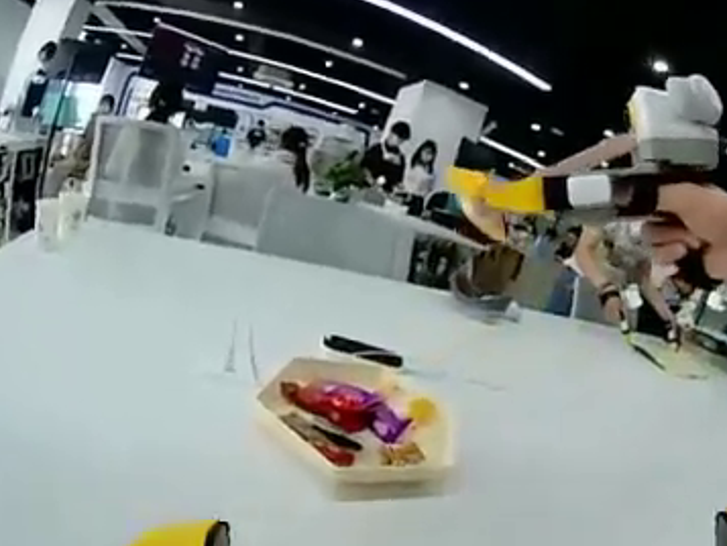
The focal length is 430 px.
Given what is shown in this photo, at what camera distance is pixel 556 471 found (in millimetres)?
430

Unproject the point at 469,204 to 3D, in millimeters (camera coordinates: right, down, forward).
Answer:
(83, -55, 334)

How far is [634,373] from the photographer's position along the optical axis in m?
0.93

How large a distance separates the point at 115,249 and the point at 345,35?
5.22 meters

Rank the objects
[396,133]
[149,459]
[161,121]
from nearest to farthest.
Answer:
[149,459], [161,121], [396,133]

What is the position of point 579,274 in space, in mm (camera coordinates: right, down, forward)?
(825, -8, 1516)

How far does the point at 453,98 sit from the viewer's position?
213.15 inches

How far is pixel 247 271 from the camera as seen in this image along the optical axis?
88.8cm

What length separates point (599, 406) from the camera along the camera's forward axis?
2.173ft

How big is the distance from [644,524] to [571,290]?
1.32 metres

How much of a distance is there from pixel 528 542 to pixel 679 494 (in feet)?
0.97

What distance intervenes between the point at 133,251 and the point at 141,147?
1290mm

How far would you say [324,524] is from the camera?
294mm

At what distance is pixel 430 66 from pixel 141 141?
14.745 ft

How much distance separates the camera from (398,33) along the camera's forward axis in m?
4.60

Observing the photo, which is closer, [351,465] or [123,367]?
[351,465]

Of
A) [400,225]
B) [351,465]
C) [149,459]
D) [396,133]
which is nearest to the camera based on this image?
[149,459]

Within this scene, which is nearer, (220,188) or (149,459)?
(149,459)

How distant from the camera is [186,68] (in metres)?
2.44

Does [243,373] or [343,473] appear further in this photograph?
[243,373]

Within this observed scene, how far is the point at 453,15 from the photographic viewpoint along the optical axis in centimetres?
346.3

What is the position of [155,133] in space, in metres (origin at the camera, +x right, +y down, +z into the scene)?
(-1.012, -0.665, 1.809)

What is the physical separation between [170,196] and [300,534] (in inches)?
78.70
